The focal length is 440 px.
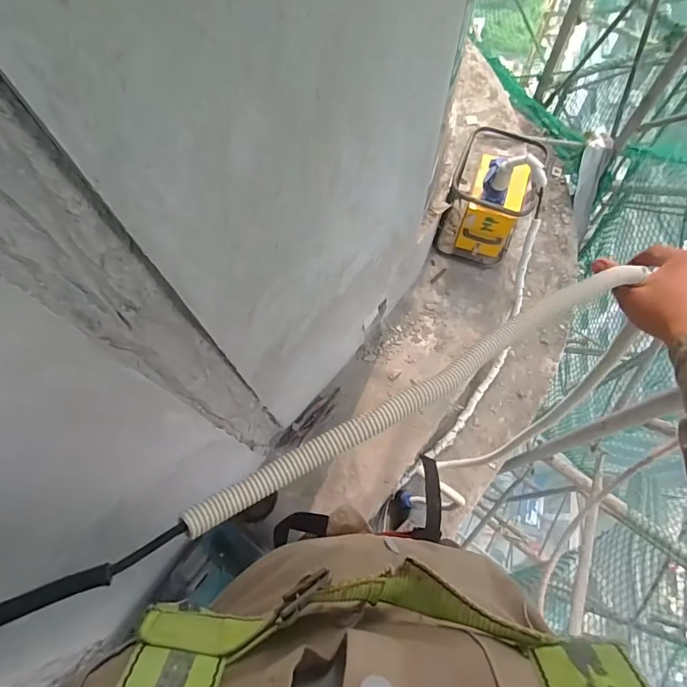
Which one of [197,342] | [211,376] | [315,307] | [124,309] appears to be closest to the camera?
[124,309]

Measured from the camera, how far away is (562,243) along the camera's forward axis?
1.78m

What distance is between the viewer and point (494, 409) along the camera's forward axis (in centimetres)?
153.1

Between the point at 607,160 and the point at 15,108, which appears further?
the point at 607,160

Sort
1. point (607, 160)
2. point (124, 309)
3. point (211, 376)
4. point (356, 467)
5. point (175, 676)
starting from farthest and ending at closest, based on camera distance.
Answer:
point (607, 160) → point (356, 467) → point (211, 376) → point (124, 309) → point (175, 676)

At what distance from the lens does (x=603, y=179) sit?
176.9 cm

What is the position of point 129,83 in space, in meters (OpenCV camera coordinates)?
(-0.169, -0.205, 0.347)

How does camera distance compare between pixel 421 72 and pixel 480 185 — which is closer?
pixel 421 72

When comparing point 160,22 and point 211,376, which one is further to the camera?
point 211,376

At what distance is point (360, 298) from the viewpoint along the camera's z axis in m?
1.14

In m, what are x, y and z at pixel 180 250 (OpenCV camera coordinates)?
(-0.183, -0.105, 0.496)

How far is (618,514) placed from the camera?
143.3 centimetres

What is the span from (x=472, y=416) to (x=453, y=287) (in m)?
0.45

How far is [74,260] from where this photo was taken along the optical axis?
1.390 ft

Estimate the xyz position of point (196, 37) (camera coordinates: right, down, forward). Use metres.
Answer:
(-0.122, -0.254, 0.366)

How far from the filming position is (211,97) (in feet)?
1.34

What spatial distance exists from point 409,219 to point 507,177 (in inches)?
16.91

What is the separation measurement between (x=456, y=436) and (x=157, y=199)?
1281mm

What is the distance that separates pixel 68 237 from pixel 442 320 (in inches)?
47.49

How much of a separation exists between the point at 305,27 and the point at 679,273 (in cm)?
45.9

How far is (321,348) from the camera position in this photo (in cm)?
111.4

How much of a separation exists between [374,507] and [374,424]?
98.3 centimetres

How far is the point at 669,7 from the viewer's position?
204.3 centimetres
